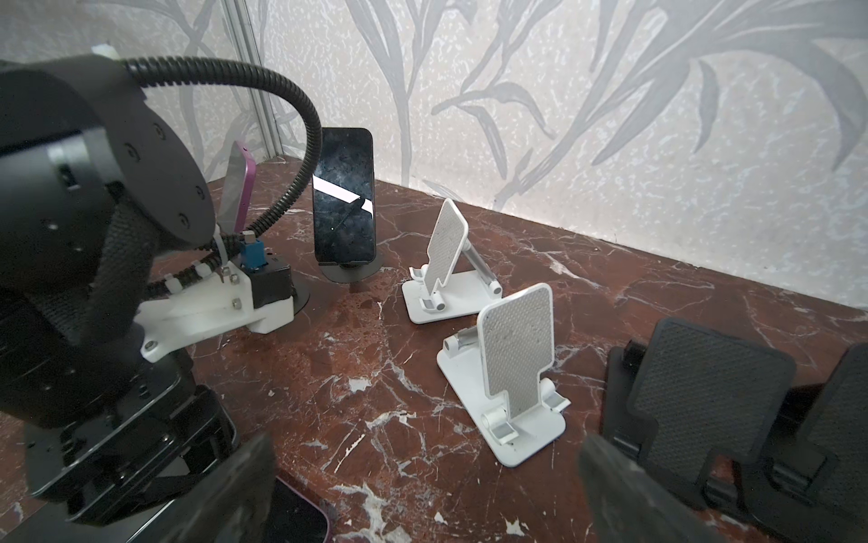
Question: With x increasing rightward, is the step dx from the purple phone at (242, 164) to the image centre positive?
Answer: Yes

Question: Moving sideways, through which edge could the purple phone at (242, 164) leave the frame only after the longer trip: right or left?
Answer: Right

